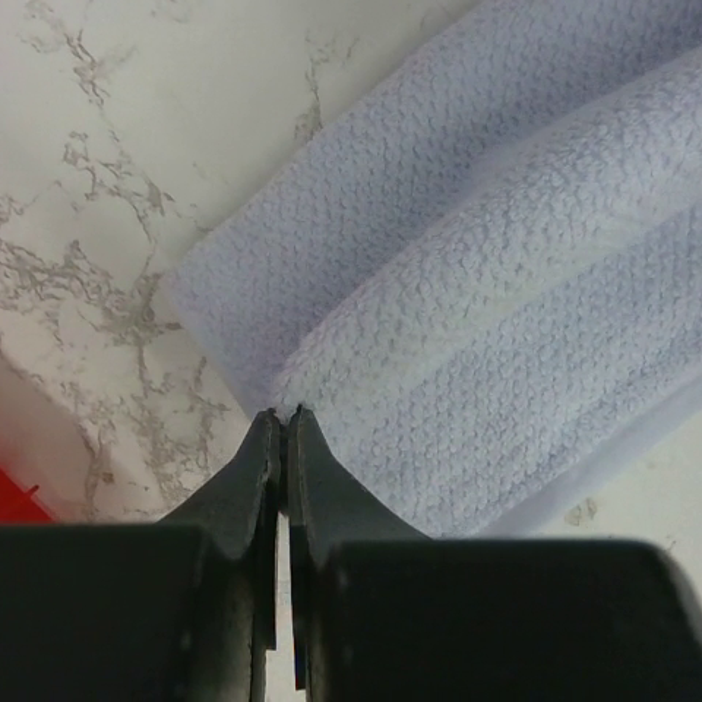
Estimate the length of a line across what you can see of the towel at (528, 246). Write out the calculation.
Real size ≈ 15.5 cm
Edges: (398, 72), (666, 430)
Apparent size = √((666 - 398)² + (430 - 72)²) = 447 px
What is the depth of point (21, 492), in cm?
22.3
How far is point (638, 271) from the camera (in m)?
0.19
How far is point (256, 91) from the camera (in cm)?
19.2
